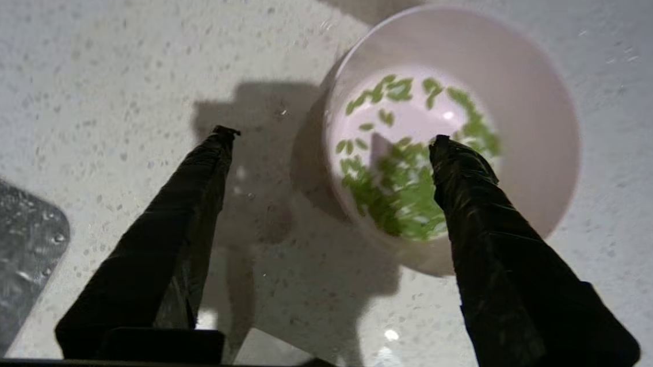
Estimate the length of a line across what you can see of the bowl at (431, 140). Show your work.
Physical span ≈ 10.6 cm
Endpoints: (331, 178), (566, 90)
Span in the image = √((566 − 331)² + (178 − 90)²) = 251 px
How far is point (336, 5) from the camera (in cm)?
19.5
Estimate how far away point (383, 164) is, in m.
0.189
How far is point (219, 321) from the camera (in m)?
0.172
